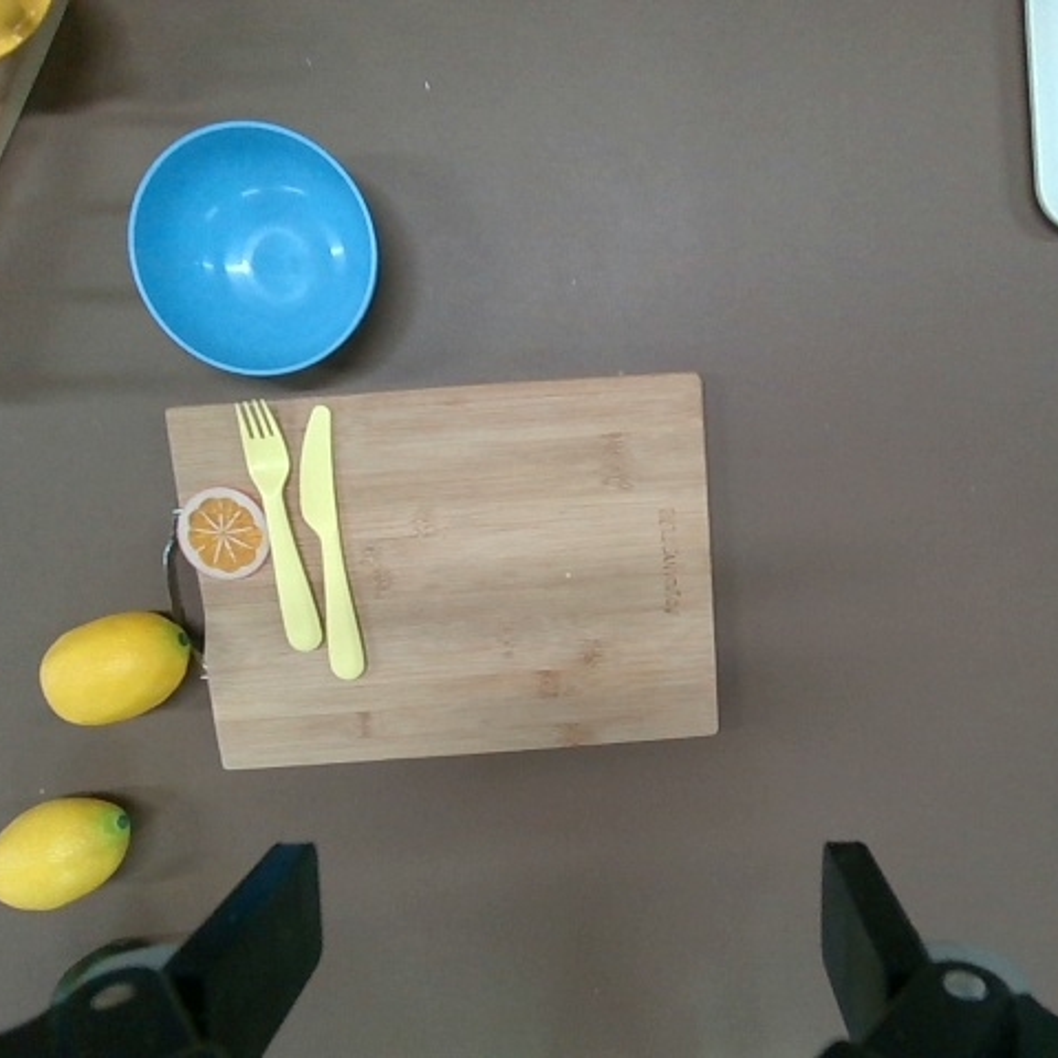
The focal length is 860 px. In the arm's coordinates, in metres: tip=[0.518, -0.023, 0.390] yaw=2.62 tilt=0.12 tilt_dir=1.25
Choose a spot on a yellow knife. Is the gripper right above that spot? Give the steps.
Yellow knife: pixel (318, 461)
Where the gripper would land: (595, 513)
Error right in the image ≈ -0.169 m
Error up in the image ≈ 0.037 m
Image right, in the arm's axes = (cos(yaw), sin(yaw)) = (cos(2.62), sin(2.62)) = (-0.867, 0.498)
Image up, in the arm's axes = (-sin(yaw), cos(yaw)) = (-0.498, -0.867)
Move = error right · image right + error up · image up = -0.169 · (-0.867, 0.498) + 0.037 · (-0.498, -0.867) = (0.128, -0.116) m
Target = tip + move = (0.518, -0.023) + (0.128, -0.116) = (0.646, -0.139) m
Distance to move = √(0.128² + (-0.116)²) = 0.173 m
Lined up (within 0.02 m)? 0.173 ≥ 0.02, so no
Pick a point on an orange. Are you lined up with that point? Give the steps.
Orange: pixel (219, 523)
Where the gripper would land: (595, 513)
Error right in the image ≈ -0.233 m
Error up in the image ≈ 0.000 m
Image right, in the arm's axes = (cos(yaw), sin(yaw)) = (cos(2.62), sin(2.62)) = (-0.867, 0.498)
Image up, in the arm's axes = (-sin(yaw), cos(yaw)) = (-0.498, -0.867)
Move = error right · image right + error up · image up = -0.233 · (-0.867, 0.498) + 0.000 · (-0.498, -0.867) = (0.202, -0.116) m
Target = tip + move = (0.518, -0.023) + (0.202, -0.116) = (0.720, -0.139) m
Distance to move = √(0.202² + (-0.116)²) = 0.233 m
Lined up (within 0.02 m)? 0.233 ≥ 0.02, so no
